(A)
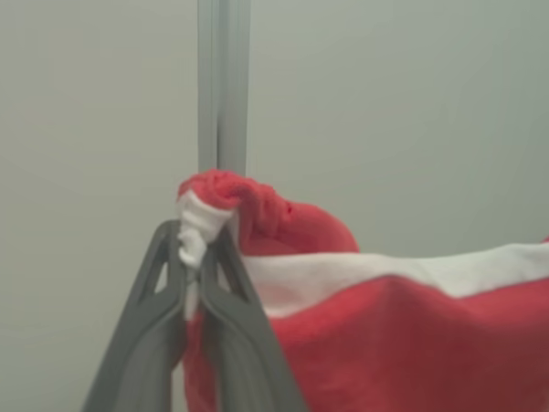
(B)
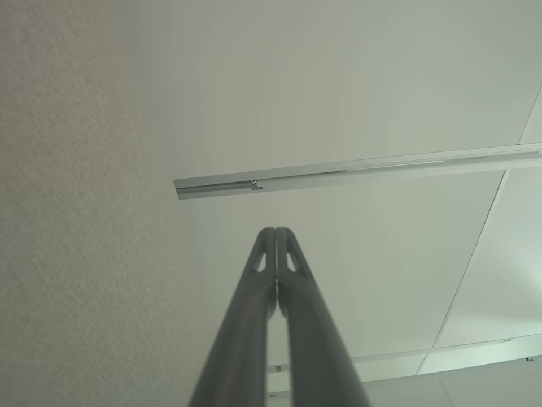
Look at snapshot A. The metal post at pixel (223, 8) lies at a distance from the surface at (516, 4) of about 51.0 centimeters.
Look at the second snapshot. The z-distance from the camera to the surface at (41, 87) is 17.6 centimeters.
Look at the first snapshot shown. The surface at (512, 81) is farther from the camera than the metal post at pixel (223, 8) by 29.6 centimeters.
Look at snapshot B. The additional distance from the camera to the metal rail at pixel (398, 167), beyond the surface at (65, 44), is 47.9 centimeters.
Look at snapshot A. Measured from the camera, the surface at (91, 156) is 47.6 centimeters away.
